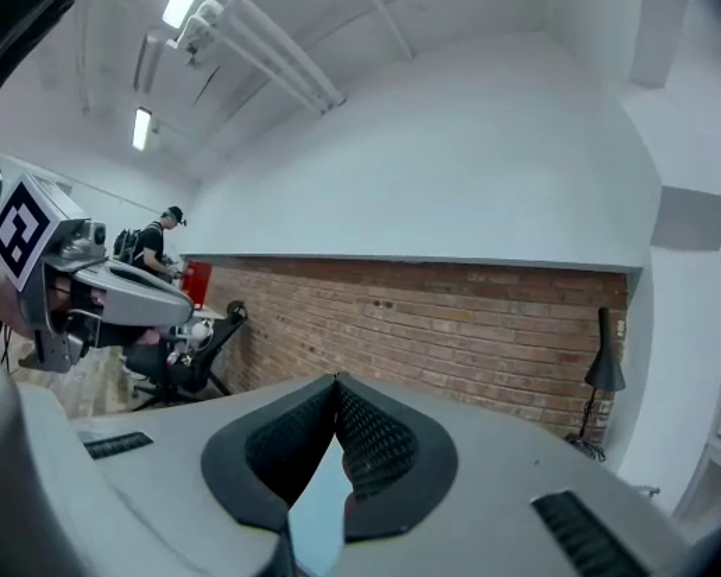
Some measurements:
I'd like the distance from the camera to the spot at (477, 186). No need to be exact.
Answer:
73 centimetres
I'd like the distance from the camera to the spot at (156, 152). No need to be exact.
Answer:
213 centimetres
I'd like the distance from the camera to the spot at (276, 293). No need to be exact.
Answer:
151 centimetres
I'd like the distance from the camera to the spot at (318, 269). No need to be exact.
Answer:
131 centimetres
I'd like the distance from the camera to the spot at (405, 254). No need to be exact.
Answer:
88 centimetres
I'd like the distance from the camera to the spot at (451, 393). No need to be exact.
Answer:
84 centimetres
